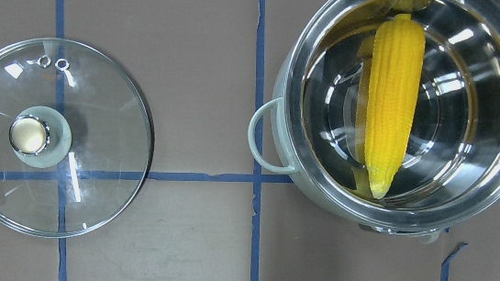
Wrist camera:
the corn @ [400, 40] len: 18.5 cm
width of the corn @ [400, 40]: 4.6 cm
the corn @ [400, 40] depth estimate: 42.4 cm
